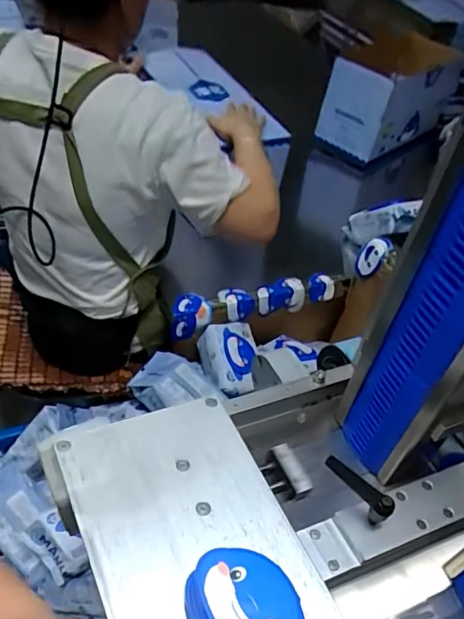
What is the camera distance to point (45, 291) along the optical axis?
98.9cm

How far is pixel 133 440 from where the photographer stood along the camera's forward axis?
484mm

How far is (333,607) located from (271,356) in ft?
1.143

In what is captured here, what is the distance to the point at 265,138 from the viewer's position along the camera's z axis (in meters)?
1.089

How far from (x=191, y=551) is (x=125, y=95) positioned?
2.128 feet

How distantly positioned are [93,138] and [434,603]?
0.731 metres

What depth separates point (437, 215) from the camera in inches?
16.77

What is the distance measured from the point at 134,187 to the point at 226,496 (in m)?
0.555

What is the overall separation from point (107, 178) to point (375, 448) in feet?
1.868

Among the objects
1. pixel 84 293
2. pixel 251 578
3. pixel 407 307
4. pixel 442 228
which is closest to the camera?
pixel 251 578

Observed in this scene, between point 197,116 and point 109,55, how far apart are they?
0.510ft

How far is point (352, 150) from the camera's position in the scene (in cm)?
147.3

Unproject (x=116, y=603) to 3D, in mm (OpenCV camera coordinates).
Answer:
(-98, 248, 382)

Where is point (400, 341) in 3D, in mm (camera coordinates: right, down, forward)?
(153, 34, 478)

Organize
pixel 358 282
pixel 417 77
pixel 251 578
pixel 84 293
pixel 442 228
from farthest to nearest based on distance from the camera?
pixel 417 77, pixel 358 282, pixel 84 293, pixel 442 228, pixel 251 578

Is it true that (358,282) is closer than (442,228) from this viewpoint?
No

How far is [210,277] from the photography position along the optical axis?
1319 millimetres

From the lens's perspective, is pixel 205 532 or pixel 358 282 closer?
pixel 205 532

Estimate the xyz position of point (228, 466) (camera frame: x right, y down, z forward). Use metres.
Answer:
(-0.004, 0.152, 0.467)

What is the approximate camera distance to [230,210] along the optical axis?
2.913 ft

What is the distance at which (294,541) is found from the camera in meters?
0.421

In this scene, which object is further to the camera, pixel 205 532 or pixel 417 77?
pixel 417 77

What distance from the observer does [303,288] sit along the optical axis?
108.0cm
